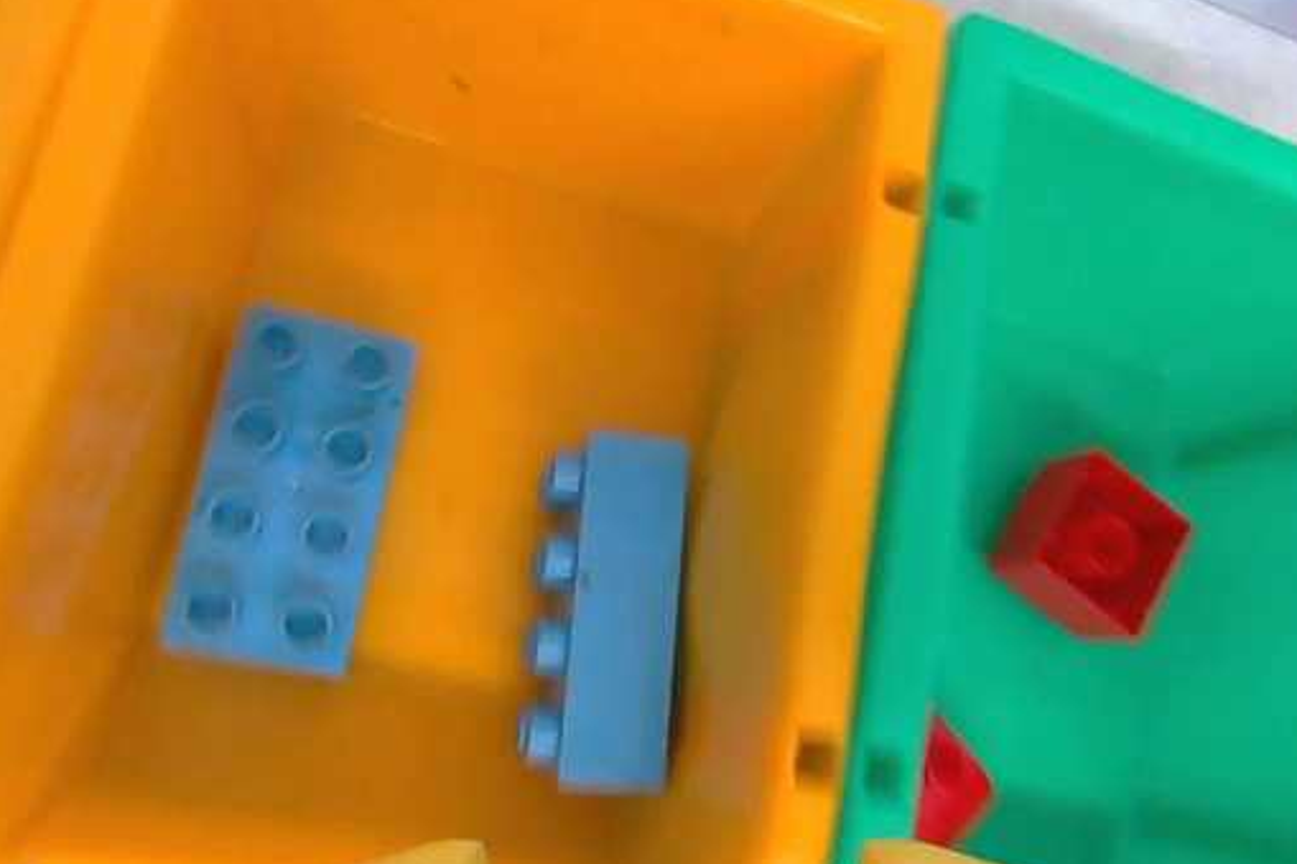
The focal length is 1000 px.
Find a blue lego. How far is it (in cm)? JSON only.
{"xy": [268, 577], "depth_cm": 17.5}
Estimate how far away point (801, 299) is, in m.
0.173
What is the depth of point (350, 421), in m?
0.183
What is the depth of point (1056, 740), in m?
0.234
